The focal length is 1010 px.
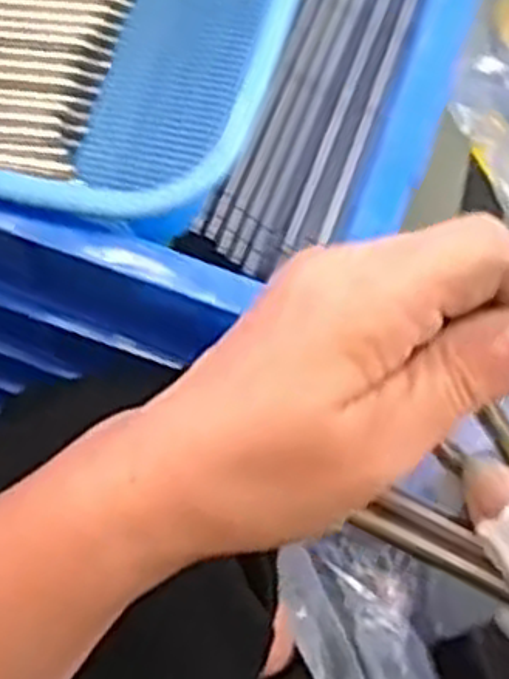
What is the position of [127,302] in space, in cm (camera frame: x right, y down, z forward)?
(-6.2, -1.9, 49.1)

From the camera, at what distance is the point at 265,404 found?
0.893 ft

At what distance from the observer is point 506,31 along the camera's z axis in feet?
3.352

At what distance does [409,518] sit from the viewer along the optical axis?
0.320 meters

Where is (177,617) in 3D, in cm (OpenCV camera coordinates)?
(-3.2, 10.9, 43.1)

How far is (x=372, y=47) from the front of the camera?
1.677 feet

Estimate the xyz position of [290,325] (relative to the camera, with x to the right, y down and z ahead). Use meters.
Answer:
(0.009, -0.005, 0.276)

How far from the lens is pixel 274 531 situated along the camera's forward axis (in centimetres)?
28.6

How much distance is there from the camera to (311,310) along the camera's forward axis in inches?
10.84

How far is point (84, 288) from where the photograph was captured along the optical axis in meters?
0.494

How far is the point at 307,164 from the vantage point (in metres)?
0.486

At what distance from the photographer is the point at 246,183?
1.569ft
